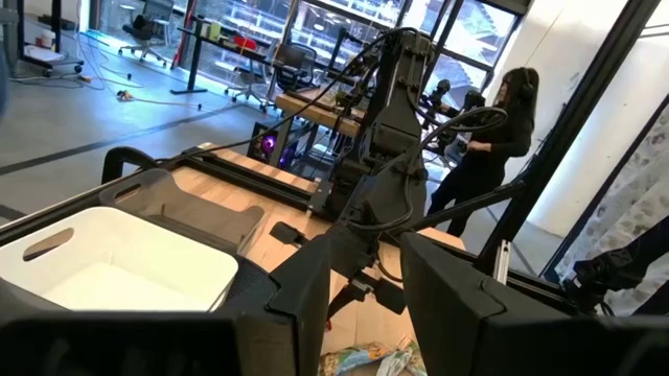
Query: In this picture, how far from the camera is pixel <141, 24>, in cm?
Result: Around 445.5 centimeters.
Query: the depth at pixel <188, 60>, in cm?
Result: Maybe 452.7 centimeters.
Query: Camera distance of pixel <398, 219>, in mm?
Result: It's 335 millimeters away.
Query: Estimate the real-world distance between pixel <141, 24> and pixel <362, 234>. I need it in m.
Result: Approximately 5.359 meters.
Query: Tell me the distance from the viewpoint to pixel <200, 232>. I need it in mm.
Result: Depth: 541 millimeters.
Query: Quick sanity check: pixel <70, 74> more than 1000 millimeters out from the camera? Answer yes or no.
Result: yes
